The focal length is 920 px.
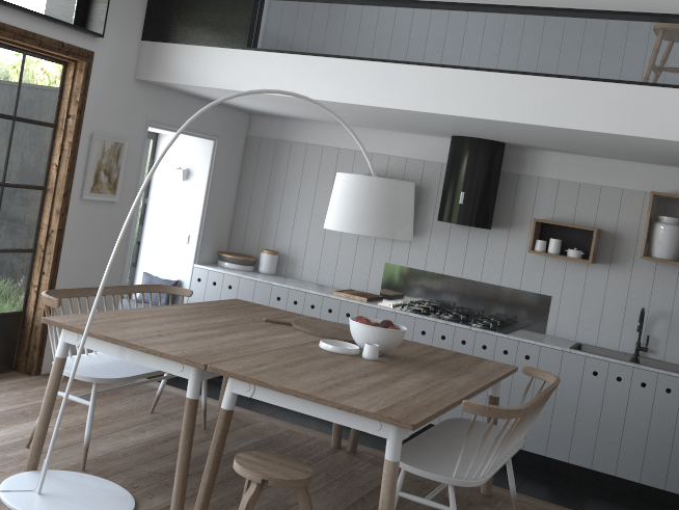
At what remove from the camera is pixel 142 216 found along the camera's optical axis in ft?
26.4

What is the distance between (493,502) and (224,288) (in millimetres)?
3132

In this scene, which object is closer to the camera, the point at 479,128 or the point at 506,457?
the point at 506,457

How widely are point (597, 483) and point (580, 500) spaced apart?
410mm

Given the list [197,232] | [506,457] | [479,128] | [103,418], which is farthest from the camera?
[197,232]

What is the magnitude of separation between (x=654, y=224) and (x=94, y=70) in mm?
4112

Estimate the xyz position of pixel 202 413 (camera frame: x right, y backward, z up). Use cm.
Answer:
(-84, -570, -98)

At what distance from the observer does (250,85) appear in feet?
20.3

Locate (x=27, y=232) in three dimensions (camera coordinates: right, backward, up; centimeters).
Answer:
(-209, -599, 14)

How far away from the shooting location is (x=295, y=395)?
385 centimetres

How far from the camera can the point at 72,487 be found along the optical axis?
428 cm

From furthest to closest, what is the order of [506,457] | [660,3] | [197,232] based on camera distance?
1. [197,232]
2. [660,3]
3. [506,457]

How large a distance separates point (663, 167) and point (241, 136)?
137 inches

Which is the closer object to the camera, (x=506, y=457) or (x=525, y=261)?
(x=506, y=457)

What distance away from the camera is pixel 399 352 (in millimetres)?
5272

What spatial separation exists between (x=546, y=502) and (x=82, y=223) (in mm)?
3456

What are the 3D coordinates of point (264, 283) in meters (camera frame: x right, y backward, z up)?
(-0.62, -7.63, -0.23)

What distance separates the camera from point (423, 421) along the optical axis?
3771 mm

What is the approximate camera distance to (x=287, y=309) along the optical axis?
756cm

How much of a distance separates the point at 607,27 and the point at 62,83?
346 cm

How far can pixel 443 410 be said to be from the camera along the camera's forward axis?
13.3 feet

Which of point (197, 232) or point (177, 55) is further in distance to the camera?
point (197, 232)

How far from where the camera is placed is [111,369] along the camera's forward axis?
4.81m
